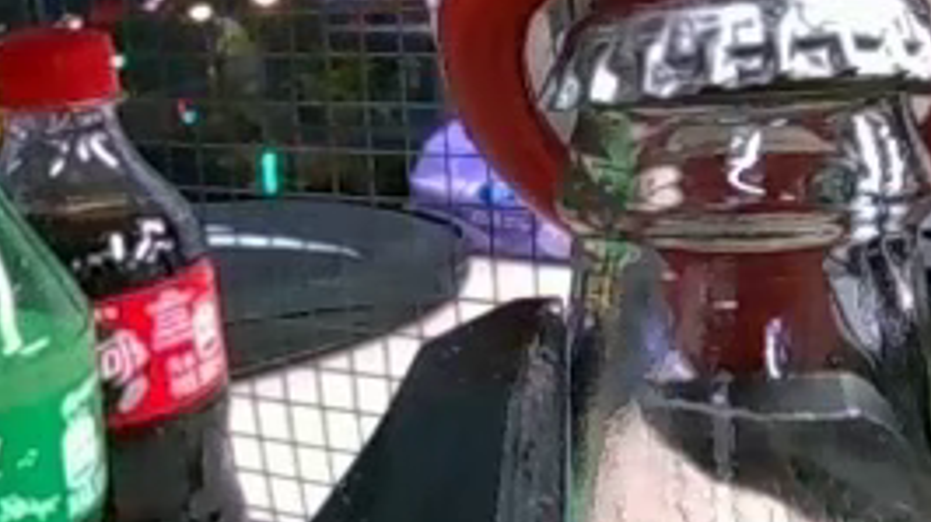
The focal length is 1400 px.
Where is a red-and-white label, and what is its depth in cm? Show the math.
Location: (162, 362)
Opposite edges: (152, 290), (173, 414)
Size in pixels = √((173 - 152)² + (414 - 290)²) = 126 px
True size ≈ 3.3 cm
Distance = focal length · true size / size in pixels = 1400 · 3.3 / 126 = 36.7 cm
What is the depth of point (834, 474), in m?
0.089
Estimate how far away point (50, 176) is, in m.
0.332
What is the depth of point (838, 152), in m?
0.091
